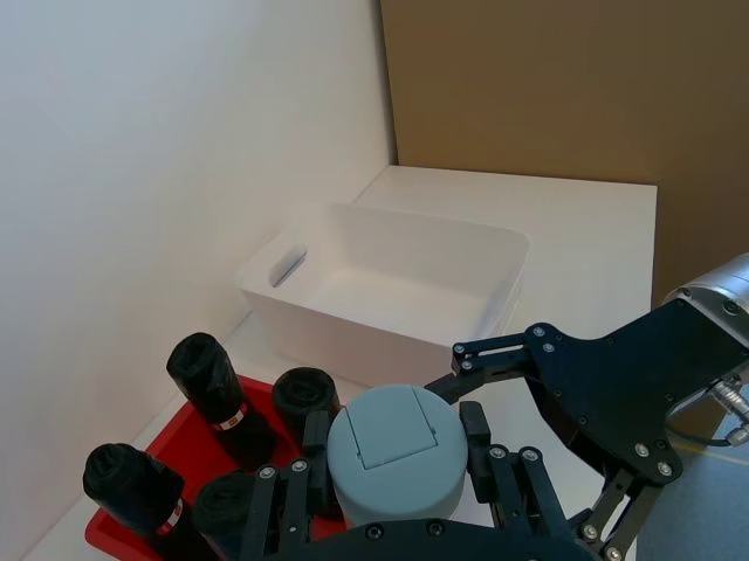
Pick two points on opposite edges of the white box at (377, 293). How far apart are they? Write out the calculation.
True size ≈ 21.8 cm
Opposite edges: (363, 383), (391, 212)
Size in the image = √((391 - 363)² + (383 - 212)²) = 173 px
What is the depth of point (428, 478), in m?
0.159
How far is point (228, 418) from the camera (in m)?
0.396
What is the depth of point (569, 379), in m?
0.213
